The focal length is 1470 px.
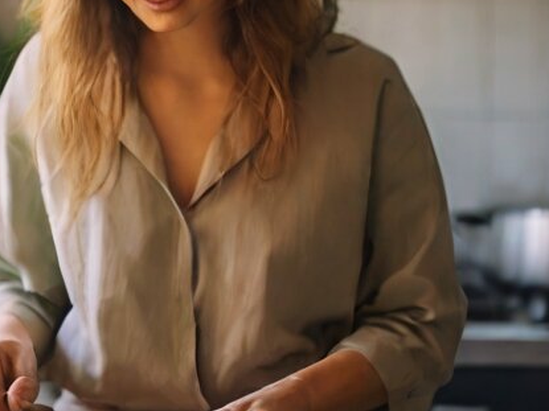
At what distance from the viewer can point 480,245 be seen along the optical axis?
3.22 metres

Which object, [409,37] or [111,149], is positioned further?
[409,37]

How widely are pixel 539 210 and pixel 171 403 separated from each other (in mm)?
1418

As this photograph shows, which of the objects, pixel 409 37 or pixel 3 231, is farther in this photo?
pixel 409 37

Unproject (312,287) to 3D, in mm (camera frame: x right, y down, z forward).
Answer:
(44, 94, 1694)

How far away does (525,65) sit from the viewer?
3.41 m

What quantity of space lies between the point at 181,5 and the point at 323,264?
34 centimetres

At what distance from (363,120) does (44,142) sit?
0.39m

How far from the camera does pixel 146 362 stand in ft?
5.53

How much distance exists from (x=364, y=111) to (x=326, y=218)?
0.14m

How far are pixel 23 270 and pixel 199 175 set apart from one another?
27 cm

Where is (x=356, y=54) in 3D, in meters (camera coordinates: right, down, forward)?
(0.10, -0.18, 1.78)

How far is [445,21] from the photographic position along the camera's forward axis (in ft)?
11.2

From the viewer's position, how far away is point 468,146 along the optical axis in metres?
3.43

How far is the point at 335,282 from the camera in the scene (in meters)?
1.71

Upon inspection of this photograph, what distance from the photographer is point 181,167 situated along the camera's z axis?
174cm

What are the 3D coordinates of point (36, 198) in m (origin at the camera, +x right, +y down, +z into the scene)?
(-0.29, -0.01, 1.81)

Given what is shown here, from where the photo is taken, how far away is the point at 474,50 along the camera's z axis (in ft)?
11.2

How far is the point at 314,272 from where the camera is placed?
169 cm

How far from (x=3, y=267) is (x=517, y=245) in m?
1.38
